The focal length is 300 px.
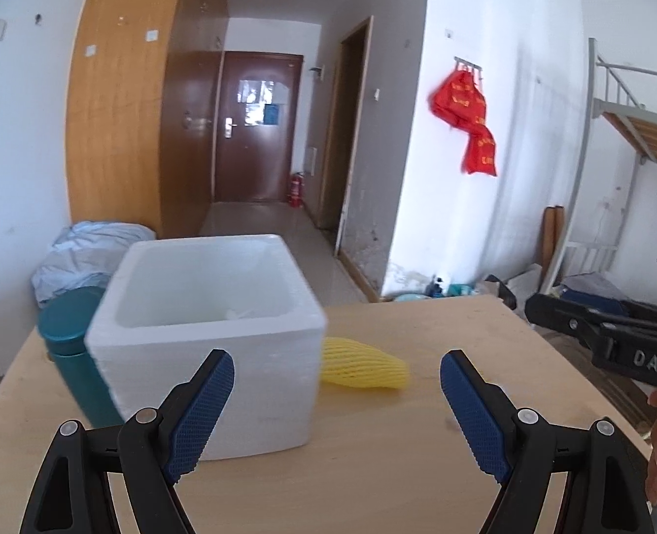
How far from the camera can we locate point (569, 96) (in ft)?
4.930

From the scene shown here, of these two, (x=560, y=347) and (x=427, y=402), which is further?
(x=560, y=347)

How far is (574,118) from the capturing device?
63.10 inches

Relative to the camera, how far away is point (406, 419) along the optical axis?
309 millimetres

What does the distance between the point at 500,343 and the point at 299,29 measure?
4127mm

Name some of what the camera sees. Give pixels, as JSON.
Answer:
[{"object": "box", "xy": [208, 341]}, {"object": "teal canister", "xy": [75, 356]}]

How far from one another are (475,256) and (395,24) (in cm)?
163.0

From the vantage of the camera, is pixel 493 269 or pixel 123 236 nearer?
pixel 123 236

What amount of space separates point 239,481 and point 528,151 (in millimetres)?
2243

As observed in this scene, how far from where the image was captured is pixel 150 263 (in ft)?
0.918

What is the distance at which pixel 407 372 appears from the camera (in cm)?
34.9

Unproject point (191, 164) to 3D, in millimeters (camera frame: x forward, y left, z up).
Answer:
(2133, 1086, 811)

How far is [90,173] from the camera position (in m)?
1.145

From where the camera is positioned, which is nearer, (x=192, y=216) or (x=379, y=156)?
(x=379, y=156)

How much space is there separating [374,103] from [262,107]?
215.3 centimetres

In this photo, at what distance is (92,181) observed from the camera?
1.166 meters

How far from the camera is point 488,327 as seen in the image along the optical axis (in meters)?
0.494

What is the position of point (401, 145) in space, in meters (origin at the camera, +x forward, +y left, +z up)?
(1.523, -0.393, 0.659)
